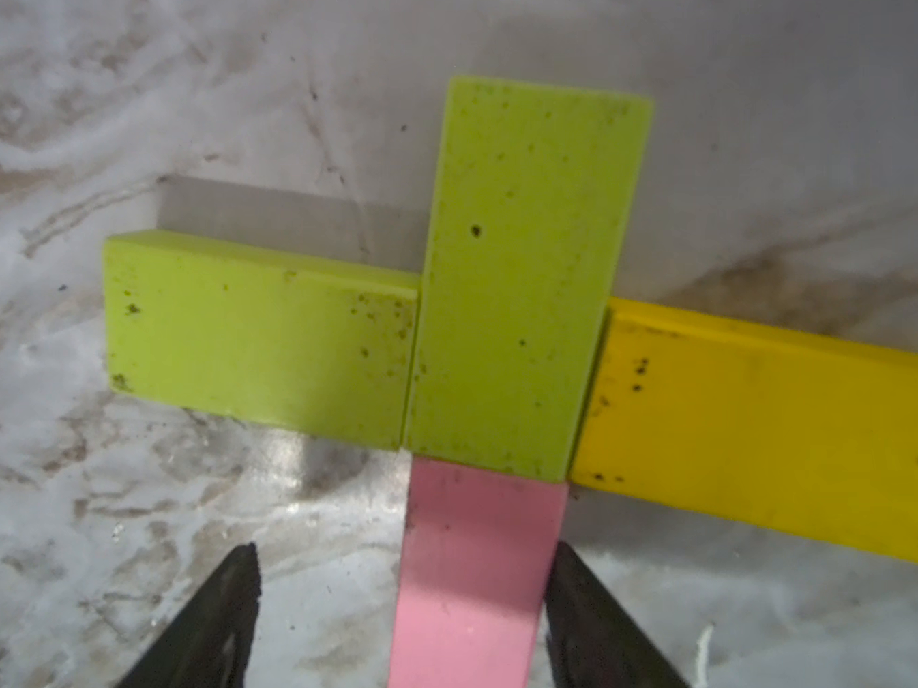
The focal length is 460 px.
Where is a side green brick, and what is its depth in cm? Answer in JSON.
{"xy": [260, 341], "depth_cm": 8.3}
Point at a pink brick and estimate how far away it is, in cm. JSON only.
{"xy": [471, 583], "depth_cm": 8.7}
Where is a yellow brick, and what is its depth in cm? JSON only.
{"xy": [785, 426], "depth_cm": 7.2}
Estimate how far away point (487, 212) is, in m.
0.071
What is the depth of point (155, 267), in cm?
8.3
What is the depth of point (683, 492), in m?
0.078
